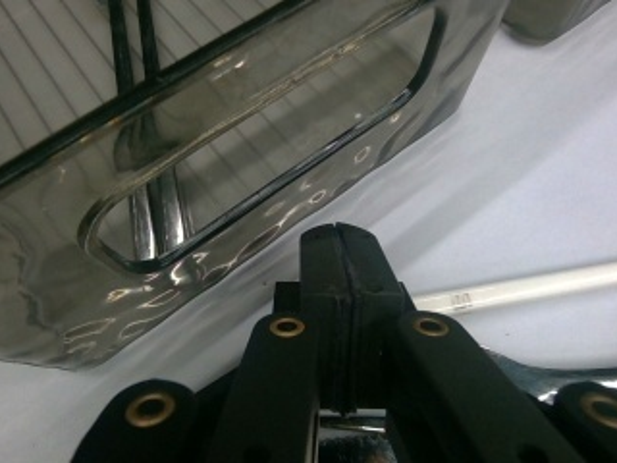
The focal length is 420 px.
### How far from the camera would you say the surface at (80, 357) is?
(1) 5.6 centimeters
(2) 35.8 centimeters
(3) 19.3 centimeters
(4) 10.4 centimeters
4

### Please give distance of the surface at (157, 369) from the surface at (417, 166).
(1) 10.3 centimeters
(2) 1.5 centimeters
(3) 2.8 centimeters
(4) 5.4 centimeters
1

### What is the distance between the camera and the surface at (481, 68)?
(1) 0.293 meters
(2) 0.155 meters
2

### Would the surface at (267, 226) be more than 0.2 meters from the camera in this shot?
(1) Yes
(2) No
2

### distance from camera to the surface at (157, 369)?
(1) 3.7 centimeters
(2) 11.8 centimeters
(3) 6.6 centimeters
2

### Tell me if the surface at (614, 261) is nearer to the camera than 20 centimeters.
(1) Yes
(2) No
1

